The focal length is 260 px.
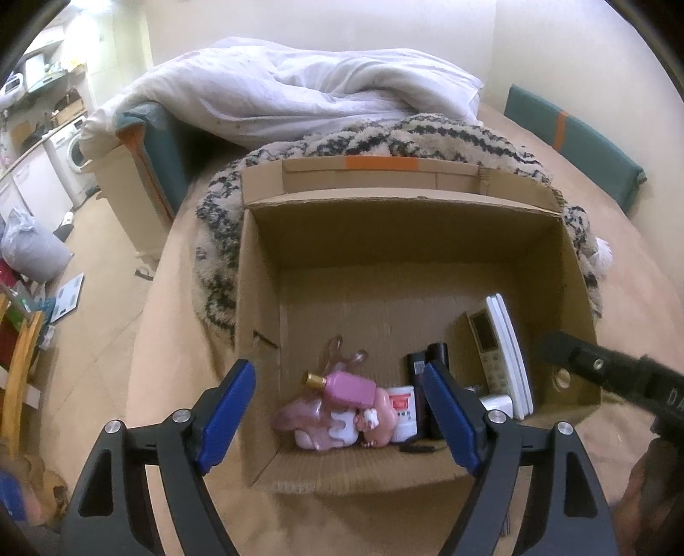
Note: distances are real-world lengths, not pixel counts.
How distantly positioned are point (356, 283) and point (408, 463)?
171 mm

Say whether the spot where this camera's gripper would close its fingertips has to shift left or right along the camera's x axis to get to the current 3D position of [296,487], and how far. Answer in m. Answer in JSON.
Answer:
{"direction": "left", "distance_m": 0.024}

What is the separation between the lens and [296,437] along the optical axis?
0.605 feet

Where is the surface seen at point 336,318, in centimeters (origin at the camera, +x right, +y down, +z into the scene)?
(-0.3, 2.6, 24.9)

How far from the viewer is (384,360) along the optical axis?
234 mm

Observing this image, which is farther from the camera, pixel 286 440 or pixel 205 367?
pixel 205 367

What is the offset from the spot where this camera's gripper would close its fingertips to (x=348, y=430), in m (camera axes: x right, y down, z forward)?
(0.007, 0.078, 0.062)

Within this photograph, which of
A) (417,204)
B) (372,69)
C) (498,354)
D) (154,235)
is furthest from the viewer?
(154,235)

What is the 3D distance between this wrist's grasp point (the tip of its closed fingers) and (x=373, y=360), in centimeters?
11.3

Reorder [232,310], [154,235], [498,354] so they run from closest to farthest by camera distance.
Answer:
1. [498,354]
2. [232,310]
3. [154,235]

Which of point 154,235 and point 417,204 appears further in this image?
point 154,235

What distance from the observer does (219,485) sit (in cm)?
16.8

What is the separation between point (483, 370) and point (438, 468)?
13.3 cm

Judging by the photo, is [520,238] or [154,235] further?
[154,235]

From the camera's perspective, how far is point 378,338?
24.2cm

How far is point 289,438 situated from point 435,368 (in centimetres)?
15.9

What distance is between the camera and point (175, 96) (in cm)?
28.9

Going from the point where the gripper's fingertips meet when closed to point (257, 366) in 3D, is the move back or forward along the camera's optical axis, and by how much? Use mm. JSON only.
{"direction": "forward", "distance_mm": 36}

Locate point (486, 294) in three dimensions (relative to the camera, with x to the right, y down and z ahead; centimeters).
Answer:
(16.2, 0.4, 25.8)

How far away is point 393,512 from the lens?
0.528 ft

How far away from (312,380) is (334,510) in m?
0.12

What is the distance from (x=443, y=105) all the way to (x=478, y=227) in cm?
51.6

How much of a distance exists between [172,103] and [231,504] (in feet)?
1.84

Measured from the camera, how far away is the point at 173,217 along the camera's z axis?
1.419 feet

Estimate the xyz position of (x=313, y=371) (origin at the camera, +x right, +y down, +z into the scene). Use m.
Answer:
(-0.023, 0.072, 0.231)

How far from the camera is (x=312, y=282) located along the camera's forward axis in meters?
0.26

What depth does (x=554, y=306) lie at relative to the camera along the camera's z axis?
0.20 m
